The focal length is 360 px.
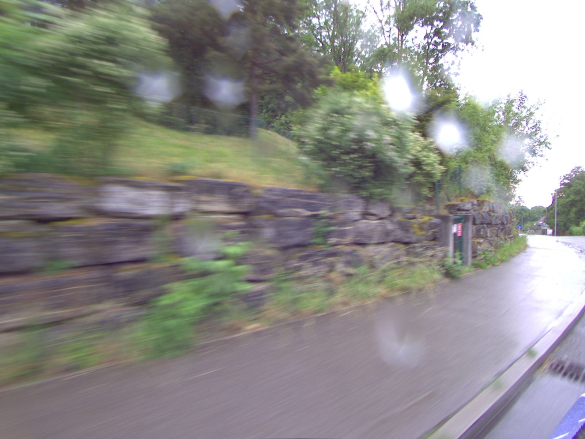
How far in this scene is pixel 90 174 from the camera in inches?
159

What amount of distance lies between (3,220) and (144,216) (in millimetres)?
1179

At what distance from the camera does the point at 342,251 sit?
5.46m

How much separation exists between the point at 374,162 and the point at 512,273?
4932mm

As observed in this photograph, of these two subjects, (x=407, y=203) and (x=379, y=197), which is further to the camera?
(x=407, y=203)

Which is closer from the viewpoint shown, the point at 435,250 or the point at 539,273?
the point at 435,250

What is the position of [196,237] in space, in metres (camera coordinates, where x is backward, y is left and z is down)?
(-4.22, 1.10, 0.19)

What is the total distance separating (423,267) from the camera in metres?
6.83

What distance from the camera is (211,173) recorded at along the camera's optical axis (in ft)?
16.6

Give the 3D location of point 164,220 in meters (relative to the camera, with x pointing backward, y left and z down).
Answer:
(-3.76, 1.31, 0.01)

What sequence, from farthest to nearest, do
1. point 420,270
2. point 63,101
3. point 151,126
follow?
point 151,126 > point 420,270 > point 63,101

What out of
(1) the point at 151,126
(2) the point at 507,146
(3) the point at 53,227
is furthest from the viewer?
(2) the point at 507,146

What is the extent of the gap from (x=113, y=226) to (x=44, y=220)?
0.73 m

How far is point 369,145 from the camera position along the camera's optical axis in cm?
603

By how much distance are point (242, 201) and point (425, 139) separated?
5567mm

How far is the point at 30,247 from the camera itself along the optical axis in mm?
3200

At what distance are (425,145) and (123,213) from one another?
701 centimetres

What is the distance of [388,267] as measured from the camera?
6020 mm

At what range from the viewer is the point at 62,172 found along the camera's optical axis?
12.5 feet

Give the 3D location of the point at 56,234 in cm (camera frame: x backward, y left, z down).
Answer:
(-343, 218, 13)

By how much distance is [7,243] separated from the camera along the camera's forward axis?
122 inches

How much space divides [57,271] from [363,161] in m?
4.63
